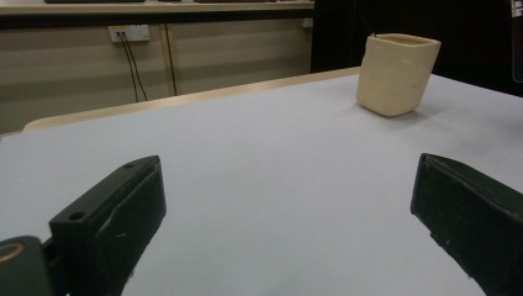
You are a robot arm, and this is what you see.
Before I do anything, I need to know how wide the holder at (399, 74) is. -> I'd estimate 3.8 in.
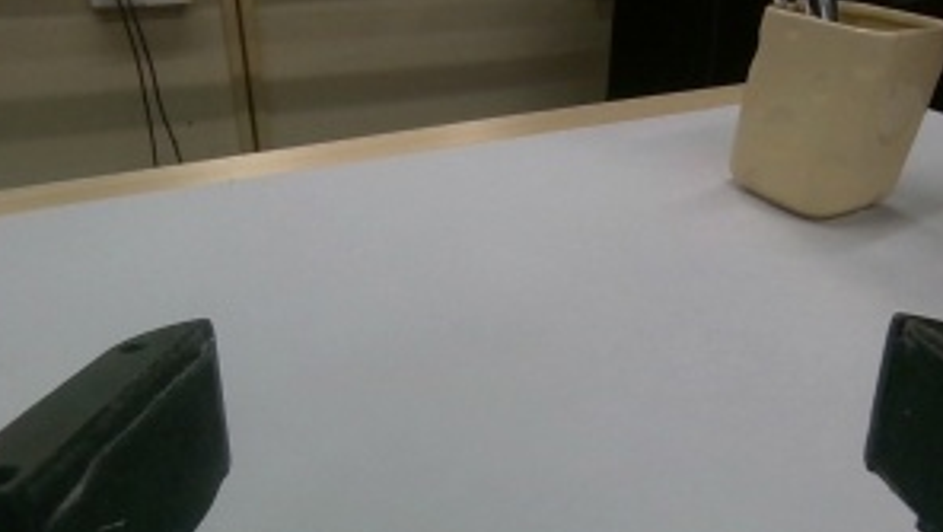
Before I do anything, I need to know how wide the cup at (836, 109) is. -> I'd estimate 3.8 in.
